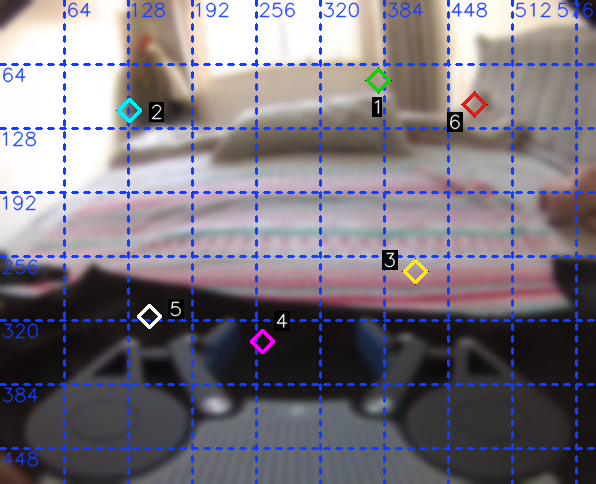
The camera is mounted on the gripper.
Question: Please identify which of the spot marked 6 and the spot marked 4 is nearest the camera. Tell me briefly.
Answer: The spot marked 4.

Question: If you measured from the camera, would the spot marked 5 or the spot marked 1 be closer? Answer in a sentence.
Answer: The spot marked 5 is the nearer one.

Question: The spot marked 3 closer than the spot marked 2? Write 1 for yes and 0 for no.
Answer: 1

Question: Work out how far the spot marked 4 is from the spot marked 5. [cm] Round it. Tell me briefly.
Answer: Looks like 13 cm.

